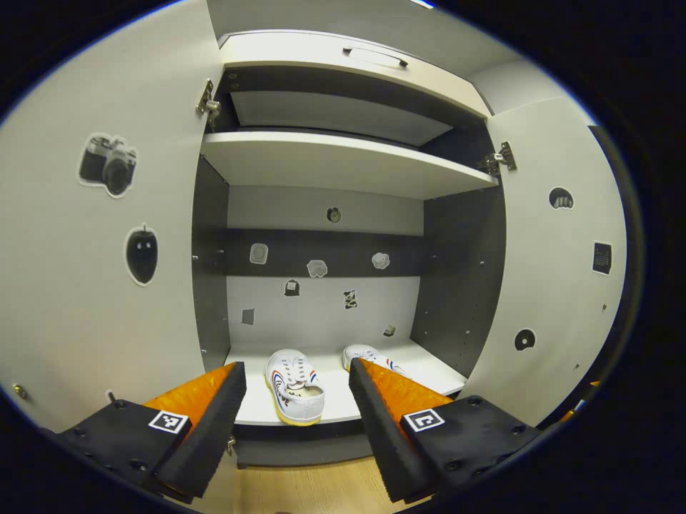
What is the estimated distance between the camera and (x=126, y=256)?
0.089 metres

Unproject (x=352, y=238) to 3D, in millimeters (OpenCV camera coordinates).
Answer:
(25, -51, 565)

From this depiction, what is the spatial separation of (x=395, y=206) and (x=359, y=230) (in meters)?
0.127

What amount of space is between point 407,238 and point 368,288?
0.187 meters

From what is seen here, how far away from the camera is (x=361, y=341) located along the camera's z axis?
0.599m

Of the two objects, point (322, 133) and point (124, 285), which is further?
point (322, 133)

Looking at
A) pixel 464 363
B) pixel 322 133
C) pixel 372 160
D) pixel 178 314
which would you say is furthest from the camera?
pixel 322 133

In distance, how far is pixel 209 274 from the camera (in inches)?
13.49

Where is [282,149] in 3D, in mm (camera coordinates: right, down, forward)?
(-78, -175, 283)

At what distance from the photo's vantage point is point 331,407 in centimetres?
32.0

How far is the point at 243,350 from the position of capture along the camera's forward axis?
48.6cm

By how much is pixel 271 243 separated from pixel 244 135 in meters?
0.312

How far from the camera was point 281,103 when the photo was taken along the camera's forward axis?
1.162ft

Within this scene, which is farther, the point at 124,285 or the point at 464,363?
the point at 464,363

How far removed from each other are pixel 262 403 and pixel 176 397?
1.042 ft

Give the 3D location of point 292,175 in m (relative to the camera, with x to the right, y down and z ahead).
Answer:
(-0.094, -0.183, 0.418)

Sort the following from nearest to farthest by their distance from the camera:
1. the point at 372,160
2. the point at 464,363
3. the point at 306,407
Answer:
1. the point at 306,407
2. the point at 372,160
3. the point at 464,363

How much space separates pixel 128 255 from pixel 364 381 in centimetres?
16.5

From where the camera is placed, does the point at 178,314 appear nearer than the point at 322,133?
Yes

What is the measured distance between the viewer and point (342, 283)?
0.569 meters

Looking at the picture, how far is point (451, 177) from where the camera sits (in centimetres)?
36.8

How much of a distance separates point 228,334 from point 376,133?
69.1 centimetres

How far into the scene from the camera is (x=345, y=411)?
31.1 centimetres
